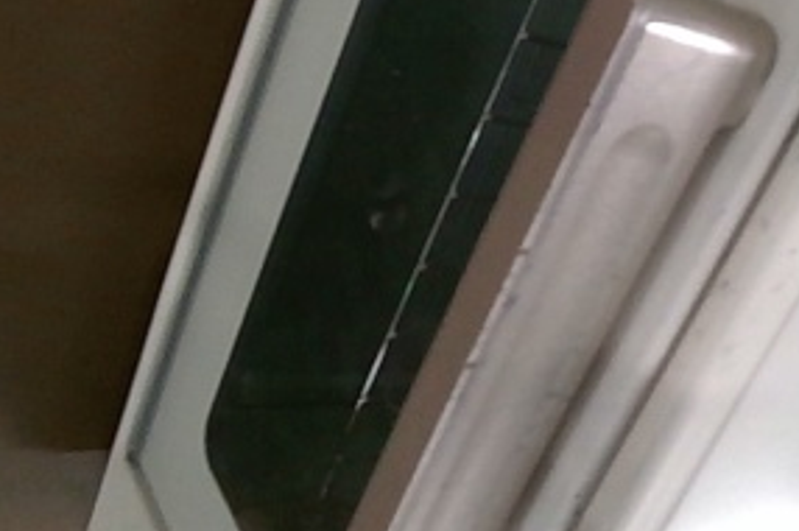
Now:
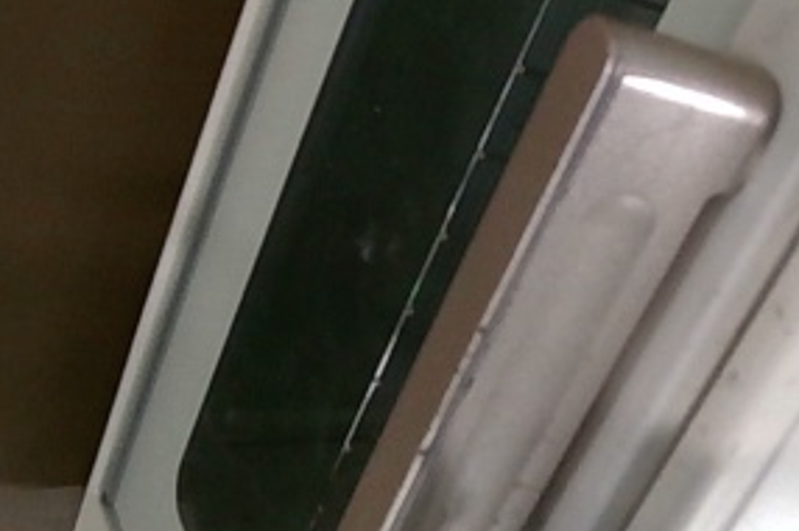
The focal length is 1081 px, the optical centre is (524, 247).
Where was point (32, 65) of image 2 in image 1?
[63, 42]
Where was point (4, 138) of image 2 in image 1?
[36, 112]
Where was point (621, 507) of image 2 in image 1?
[629, 410]
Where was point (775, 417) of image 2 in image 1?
[765, 325]
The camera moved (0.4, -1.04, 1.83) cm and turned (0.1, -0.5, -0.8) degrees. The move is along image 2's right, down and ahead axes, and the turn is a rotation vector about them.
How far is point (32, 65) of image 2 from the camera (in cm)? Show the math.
Same point in image 1: (63, 42)
Lens distortion: small
Without the rotation = (63, 42) rotated by (-0.1, 0.5, 0.8) degrees = (77, 38)
Parallax in x = 77 − 32 = 45 px
Pixels from centre = 77 − 524 = -447 px
Depth = (focal length × move right − pixels from centre × move ahead) / parallax = (1081 × 0.4 − (-447) × 1.83) / 45 = (432.4 − (-818.01)) / 45 = 1250.41 / 45 = 27.8 cm
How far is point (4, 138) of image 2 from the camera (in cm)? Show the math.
Same point in image 1: (36, 112)
Lens distortion: small
Without the rotation = (36, 112) rotated by (-0.1, 0.5, 0.8) degrees = (49, 108)
Parallax in x = 49 − 4 = 45 px
Pixels from centre = 49 − 524 = -475 px
Depth = (focal length × move right − pixels from centre × move ahead) / parallax = (1081 × 0.4 − (-475) × 1.83) / 45 = (432.4 − (-869.25)) / 45 = 1301.65 / 45 = 28.9 cm
